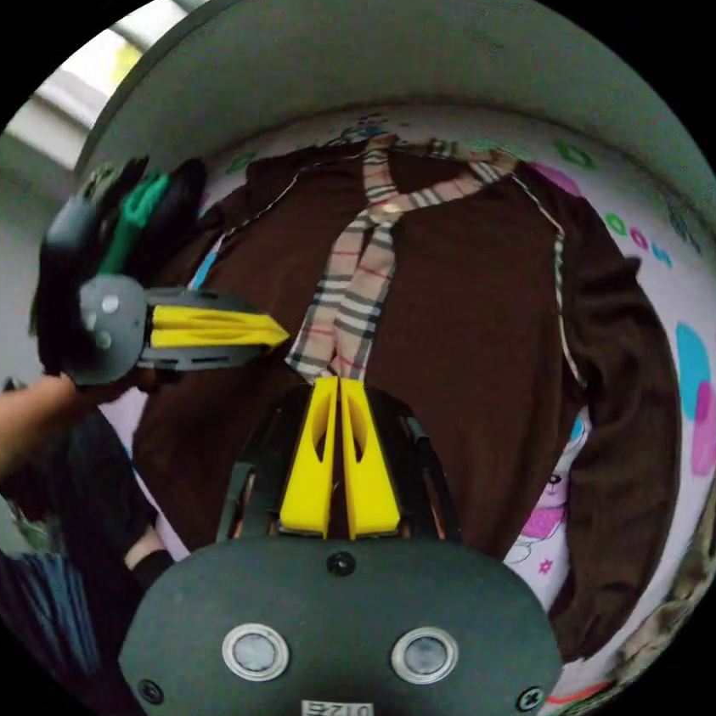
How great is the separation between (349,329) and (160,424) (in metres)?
0.302

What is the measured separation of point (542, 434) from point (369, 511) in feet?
0.562

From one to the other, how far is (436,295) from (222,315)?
0.589 ft

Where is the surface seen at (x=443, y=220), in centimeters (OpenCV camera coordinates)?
(9.2, -14.6, 22.3)

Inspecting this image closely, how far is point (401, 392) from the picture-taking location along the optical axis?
0.191 meters

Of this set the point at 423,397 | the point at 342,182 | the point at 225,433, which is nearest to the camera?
the point at 423,397

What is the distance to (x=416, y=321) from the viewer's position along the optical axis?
0.668 feet

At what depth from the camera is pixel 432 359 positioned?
7.55 inches

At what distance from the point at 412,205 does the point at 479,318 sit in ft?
0.494

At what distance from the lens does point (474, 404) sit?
17.4 cm

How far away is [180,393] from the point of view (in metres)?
0.259

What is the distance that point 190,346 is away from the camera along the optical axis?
5.52 inches

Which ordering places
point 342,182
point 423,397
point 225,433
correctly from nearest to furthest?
1. point 423,397
2. point 225,433
3. point 342,182

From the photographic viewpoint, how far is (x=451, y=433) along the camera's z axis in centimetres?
17.3

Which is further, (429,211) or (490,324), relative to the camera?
(429,211)

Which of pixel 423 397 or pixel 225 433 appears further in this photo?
pixel 225 433

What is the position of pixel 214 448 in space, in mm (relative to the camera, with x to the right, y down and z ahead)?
(-161, 99, 224)

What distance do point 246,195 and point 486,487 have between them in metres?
0.469

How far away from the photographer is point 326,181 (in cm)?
28.3

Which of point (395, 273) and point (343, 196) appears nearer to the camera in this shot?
point (395, 273)

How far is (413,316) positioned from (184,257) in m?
0.405

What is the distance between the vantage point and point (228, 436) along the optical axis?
0.222 metres

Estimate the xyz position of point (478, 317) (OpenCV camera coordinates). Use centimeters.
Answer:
(10.4, -3.6, 19.0)
